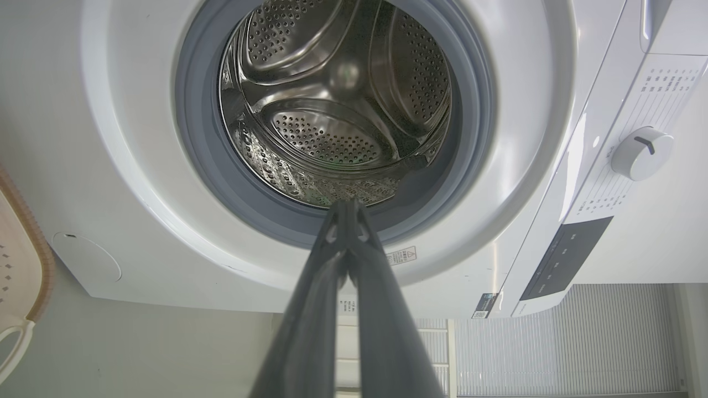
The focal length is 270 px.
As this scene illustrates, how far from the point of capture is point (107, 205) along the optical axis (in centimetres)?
35.2

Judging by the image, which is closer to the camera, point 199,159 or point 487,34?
point 487,34

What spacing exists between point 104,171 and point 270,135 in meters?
0.423

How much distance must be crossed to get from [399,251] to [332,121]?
421 mm

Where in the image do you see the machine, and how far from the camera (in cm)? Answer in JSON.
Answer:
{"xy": [110, 166], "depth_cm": 31.8}

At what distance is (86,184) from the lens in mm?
336

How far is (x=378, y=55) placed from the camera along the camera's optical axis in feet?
1.949

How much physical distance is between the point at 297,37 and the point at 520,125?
0.508 m

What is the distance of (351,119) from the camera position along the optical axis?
694mm

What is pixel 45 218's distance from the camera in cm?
37.5

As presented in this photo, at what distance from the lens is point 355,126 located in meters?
0.707

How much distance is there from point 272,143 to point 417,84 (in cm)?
39.3

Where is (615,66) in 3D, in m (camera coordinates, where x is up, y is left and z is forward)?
(0.117, -0.246, 0.241)

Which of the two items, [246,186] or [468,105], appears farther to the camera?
[246,186]

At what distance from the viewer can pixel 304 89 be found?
25.82 inches

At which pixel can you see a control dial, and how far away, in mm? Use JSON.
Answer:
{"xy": [641, 153], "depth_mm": 269}

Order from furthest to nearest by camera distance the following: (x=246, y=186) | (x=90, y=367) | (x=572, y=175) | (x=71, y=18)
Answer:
(x=90, y=367), (x=246, y=186), (x=572, y=175), (x=71, y=18)

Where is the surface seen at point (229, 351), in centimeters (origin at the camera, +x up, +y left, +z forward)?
(-62.0, 47.3, 104.2)

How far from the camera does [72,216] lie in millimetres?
369
